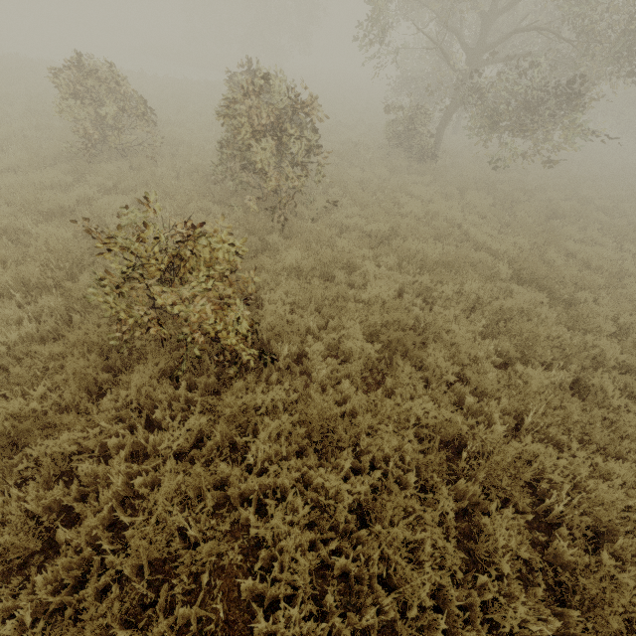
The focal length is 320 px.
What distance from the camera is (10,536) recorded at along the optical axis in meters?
2.58

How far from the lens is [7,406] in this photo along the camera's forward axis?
3.16m

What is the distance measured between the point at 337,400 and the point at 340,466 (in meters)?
0.87

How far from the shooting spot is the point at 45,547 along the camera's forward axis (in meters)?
2.93

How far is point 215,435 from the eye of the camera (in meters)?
3.82

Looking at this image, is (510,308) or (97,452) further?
(510,308)

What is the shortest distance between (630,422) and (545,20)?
18699mm

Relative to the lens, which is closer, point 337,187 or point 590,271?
point 590,271

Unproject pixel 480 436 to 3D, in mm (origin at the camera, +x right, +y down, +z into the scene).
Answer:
(2136, 1561, 4180)

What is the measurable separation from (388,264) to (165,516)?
595 centimetres

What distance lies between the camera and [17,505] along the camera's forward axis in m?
2.89

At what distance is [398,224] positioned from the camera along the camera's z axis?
8.40 metres

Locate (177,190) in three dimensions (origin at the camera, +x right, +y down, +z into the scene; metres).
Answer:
(-3.74, -3.40, 8.46)

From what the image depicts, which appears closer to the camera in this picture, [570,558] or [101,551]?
[101,551]

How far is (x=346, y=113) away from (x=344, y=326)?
2120 centimetres

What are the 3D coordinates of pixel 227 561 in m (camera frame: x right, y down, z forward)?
(-0.84, 2.26, 2.95)

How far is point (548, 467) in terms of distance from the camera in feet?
12.3

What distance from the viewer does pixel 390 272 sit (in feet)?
22.4

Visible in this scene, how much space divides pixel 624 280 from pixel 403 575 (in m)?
8.94

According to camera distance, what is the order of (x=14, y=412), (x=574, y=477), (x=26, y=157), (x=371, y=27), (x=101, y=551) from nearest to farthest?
1. (x=101, y=551)
2. (x=14, y=412)
3. (x=574, y=477)
4. (x=26, y=157)
5. (x=371, y=27)

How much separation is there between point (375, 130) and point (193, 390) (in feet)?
60.6

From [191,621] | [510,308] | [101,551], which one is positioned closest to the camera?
[191,621]

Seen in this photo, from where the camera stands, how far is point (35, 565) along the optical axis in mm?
2822
